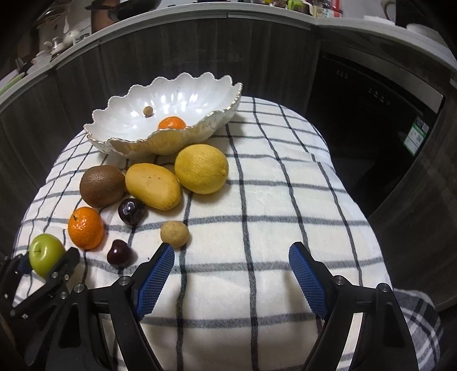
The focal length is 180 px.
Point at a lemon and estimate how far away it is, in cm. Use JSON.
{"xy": [200, 165], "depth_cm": 16.9}
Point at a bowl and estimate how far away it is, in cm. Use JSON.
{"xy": [207, 102], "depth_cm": 33.1}
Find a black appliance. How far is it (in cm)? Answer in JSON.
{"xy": [368, 101], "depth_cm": 33.6}
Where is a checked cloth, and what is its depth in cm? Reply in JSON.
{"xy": [232, 307], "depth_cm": 12.7}
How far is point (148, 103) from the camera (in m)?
0.333
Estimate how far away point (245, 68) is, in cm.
62.3
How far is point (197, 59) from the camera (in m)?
0.577
